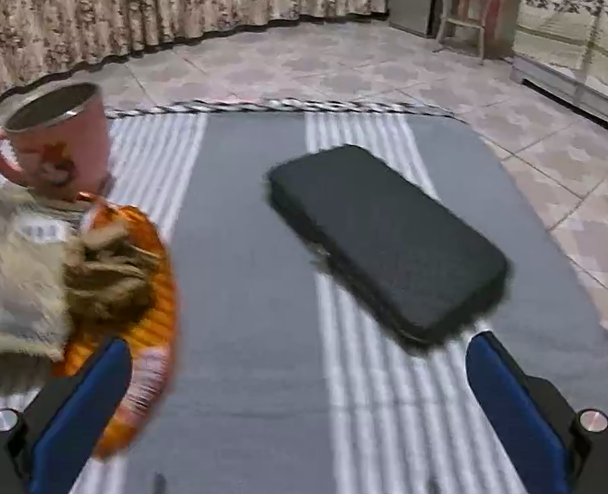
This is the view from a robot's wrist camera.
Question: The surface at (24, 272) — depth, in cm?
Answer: 16.1 cm

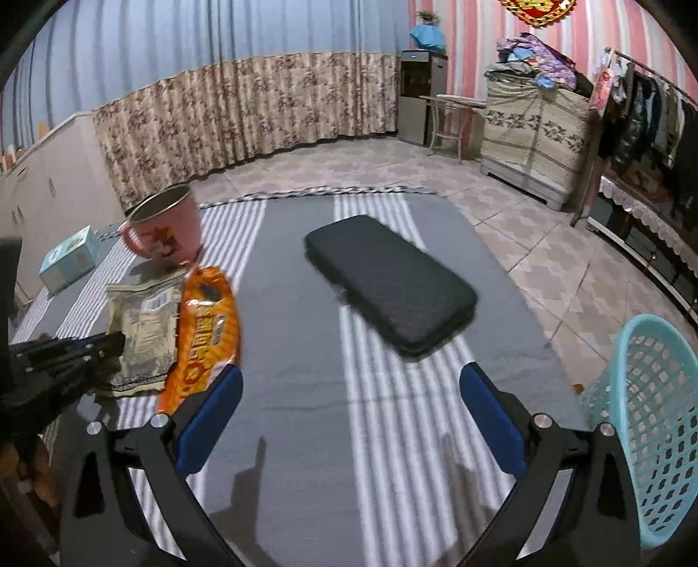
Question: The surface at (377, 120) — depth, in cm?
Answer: 241.4 cm

